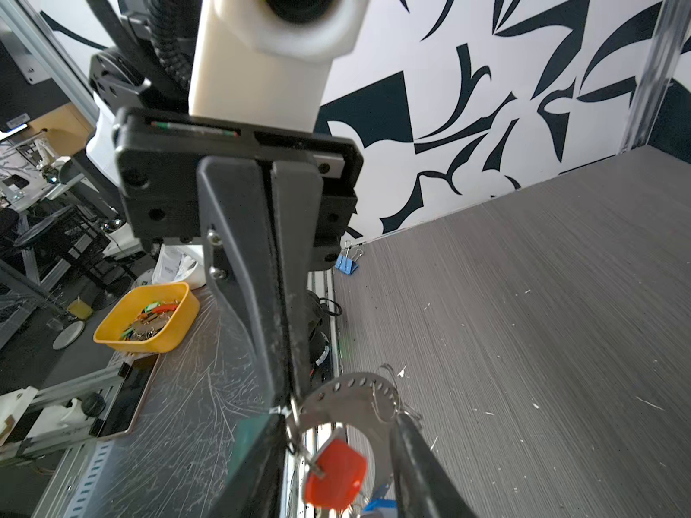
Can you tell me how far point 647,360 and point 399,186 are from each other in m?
0.503

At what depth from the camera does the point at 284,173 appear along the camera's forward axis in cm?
10.9

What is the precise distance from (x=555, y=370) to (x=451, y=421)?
156 millimetres

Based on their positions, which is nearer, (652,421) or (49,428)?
(652,421)

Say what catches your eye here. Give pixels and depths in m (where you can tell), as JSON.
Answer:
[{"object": "yellow bin", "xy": [146, 318], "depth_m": 0.748}, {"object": "red-headed key", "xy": [335, 477]}, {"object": "keyring", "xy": [395, 409]}]

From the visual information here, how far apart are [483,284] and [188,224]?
0.508 metres

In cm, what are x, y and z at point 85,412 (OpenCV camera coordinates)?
(-54.6, 30.2, 59.3)

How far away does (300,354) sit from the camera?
0.299 feet

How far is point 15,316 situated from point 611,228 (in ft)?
12.481

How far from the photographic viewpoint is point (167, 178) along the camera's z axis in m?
0.104

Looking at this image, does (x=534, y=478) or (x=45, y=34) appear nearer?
(x=534, y=478)

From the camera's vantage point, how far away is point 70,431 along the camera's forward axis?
22.41 inches

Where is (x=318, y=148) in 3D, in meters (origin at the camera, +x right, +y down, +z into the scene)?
(-0.013, -0.049, 0.137)

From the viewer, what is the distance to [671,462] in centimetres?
31.0

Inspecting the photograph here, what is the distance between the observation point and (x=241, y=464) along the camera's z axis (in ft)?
0.226

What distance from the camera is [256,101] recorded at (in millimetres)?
117

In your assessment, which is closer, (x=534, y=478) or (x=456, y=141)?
(x=534, y=478)

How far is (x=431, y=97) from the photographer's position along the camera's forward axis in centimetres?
58.9
